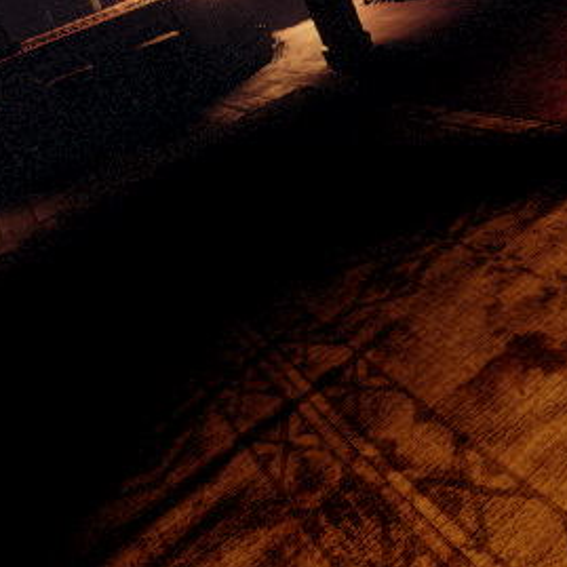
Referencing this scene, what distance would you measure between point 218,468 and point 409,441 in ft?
1.94

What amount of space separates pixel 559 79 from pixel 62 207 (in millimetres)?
3664

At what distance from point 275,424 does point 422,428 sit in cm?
49

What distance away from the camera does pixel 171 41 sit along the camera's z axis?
20.2 ft

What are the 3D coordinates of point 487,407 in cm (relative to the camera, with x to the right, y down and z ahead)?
(56, 33, 185)

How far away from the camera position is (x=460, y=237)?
2.57 m

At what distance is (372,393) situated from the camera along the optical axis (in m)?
2.11

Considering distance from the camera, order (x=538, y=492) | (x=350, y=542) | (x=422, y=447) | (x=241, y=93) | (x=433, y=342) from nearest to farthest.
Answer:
(x=538, y=492) < (x=350, y=542) < (x=422, y=447) < (x=433, y=342) < (x=241, y=93)

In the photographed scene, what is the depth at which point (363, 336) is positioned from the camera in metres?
2.35

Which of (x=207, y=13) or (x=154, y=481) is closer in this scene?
(x=154, y=481)

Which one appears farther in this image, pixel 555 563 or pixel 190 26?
pixel 190 26

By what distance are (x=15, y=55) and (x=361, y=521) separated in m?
6.09

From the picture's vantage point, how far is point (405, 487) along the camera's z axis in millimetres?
1784

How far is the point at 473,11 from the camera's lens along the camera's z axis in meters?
5.61

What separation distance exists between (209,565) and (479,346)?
901 mm

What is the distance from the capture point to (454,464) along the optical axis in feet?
5.79

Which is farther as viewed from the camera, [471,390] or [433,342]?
[433,342]

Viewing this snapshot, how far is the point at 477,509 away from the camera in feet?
5.37

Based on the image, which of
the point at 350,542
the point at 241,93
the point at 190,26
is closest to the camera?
the point at 350,542

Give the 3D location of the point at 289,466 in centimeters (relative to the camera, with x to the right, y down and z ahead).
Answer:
(4, 49, 204)

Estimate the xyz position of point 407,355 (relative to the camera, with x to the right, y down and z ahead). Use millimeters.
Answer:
(400, 219, 2172)

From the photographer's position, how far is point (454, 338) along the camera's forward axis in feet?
6.99

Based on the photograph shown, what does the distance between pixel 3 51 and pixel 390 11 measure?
12.6ft
